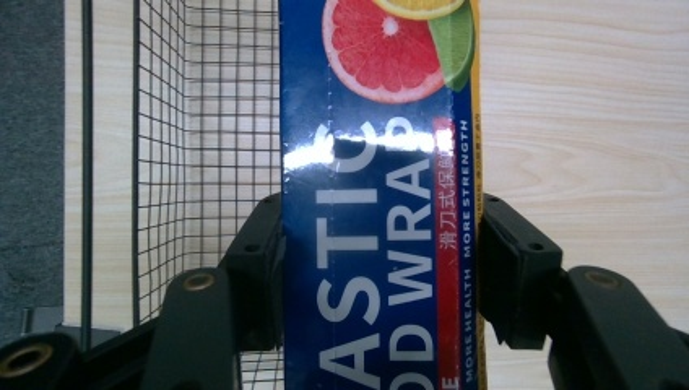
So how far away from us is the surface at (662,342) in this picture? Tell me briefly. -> Measured from the camera, the surface at (662,342) is 4.9 centimetres away.
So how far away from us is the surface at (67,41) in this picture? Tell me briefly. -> Measured from the camera, the surface at (67,41) is 25.1 centimetres away.
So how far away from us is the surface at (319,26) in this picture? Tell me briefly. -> Measured from the camera, the surface at (319,26) is 7.8 centimetres away.
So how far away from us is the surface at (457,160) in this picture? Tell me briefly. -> Measured from the camera, the surface at (457,160) is 7.5 centimetres away.
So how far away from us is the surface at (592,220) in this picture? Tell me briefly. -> Measured from the camera, the surface at (592,220) is 30.0 centimetres away.
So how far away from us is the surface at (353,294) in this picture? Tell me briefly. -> Measured from the camera, the surface at (353,294) is 7.5 centimetres away.
